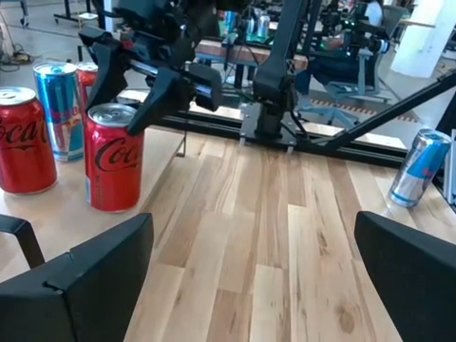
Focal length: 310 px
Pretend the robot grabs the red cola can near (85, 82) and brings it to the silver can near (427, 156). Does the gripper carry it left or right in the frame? right
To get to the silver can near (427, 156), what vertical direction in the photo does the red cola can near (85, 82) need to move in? down
